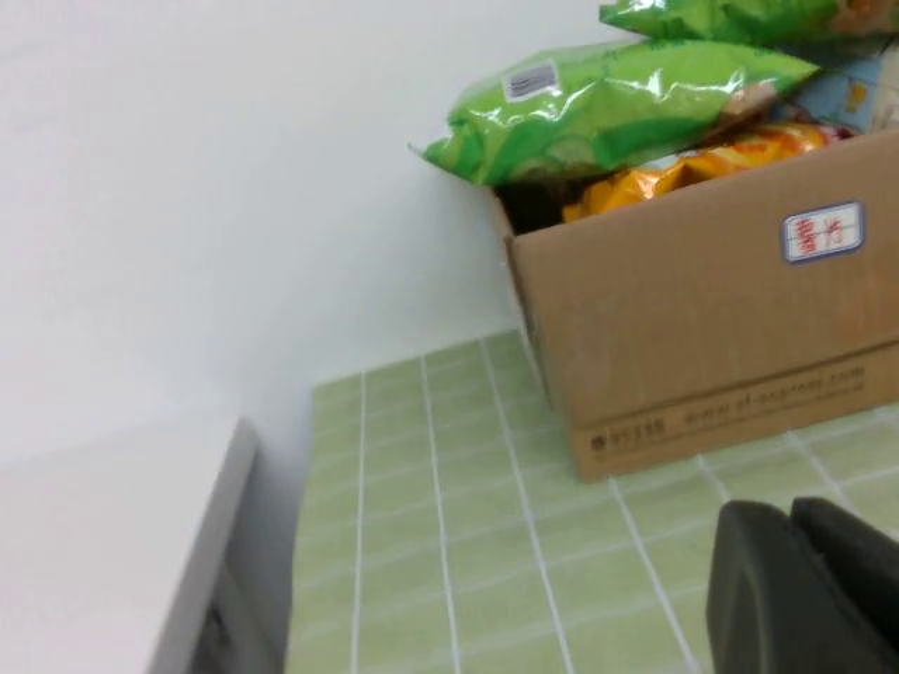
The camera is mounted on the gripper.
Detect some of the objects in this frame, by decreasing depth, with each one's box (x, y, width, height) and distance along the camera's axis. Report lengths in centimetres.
green snack bag: [416, 41, 402, 144], 50.1 cm
orange snack bag: [563, 122, 283, 100], 49.1 cm
brown cardboard box: [496, 131, 403, 349], 45.3 cm

